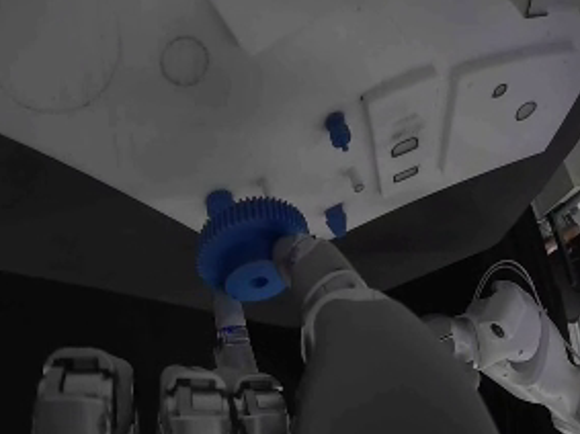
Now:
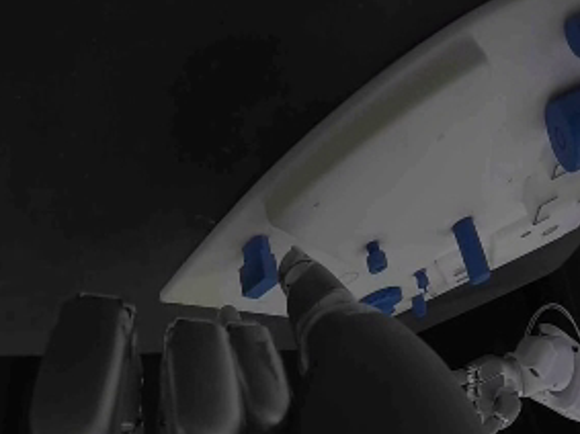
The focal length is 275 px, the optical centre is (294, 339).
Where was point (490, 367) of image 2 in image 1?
[438, 327]
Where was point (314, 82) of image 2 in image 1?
out of view
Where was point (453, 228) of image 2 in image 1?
out of view
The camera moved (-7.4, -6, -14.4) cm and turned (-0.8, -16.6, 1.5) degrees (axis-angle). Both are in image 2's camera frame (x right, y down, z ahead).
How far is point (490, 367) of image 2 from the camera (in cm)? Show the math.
In image 1: (438, 327)
Lens distortion: too large to triangulate
Estimated depth ≈ 39.2 cm
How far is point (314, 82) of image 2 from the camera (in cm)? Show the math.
In image 1: out of view, so can't triangulate
Estimated depth ≈ 8.9 cm
